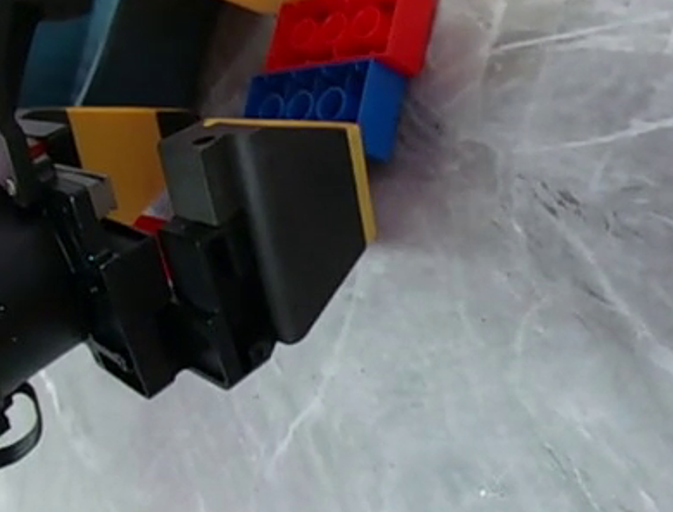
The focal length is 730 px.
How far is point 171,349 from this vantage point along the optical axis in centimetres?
19.1

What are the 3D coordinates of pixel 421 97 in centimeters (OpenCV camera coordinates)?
(2.9, -5.7, 25.5)

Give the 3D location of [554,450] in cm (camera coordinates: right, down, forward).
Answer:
(6.2, 5.6, 19.8)

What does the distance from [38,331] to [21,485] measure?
312 millimetres

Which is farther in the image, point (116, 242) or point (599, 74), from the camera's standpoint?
point (599, 74)

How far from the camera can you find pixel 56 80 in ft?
1.418

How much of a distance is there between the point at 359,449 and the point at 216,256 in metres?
0.102

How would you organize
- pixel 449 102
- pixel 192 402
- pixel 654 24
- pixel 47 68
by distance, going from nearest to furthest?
1. pixel 654 24
2. pixel 449 102
3. pixel 192 402
4. pixel 47 68

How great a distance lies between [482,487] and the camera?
21.2cm

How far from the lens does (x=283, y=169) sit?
0.179 metres

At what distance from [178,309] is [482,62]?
0.430 feet

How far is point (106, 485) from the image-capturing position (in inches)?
14.04

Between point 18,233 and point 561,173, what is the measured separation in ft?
0.518

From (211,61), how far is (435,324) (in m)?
0.192

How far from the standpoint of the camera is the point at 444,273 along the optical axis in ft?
0.772

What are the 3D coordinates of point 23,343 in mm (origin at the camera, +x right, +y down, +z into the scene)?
(-85, 21, 180)

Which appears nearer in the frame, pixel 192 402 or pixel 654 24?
pixel 654 24

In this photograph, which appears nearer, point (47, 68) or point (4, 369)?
point (4, 369)

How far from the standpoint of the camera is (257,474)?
0.279 metres

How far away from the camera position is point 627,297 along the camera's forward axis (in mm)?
192

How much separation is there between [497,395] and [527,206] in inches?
2.31

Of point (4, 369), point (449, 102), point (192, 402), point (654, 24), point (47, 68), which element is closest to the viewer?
point (4, 369)

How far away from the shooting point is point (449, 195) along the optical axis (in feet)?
0.784
